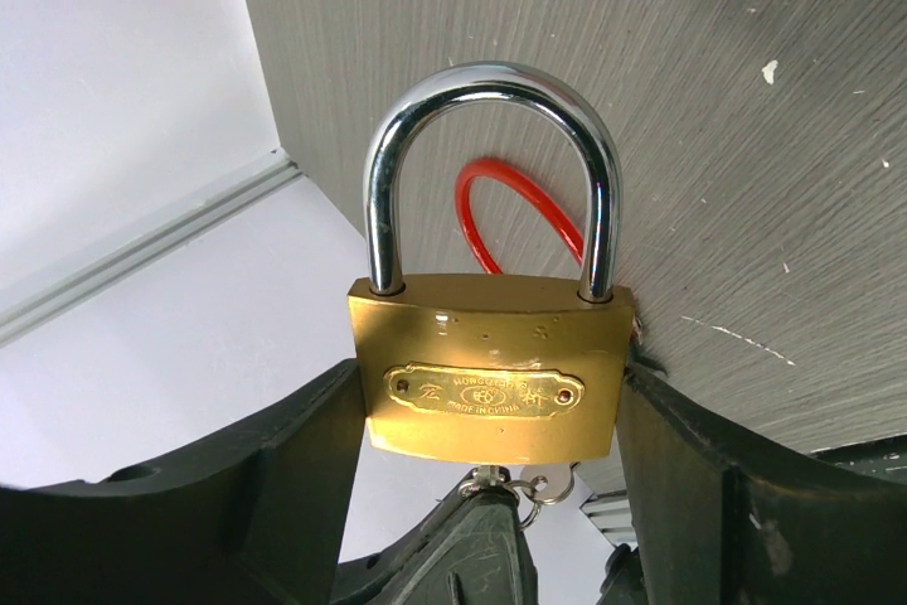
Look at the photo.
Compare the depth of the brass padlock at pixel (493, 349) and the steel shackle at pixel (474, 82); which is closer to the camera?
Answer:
the steel shackle
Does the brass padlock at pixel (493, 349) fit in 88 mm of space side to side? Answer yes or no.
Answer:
yes
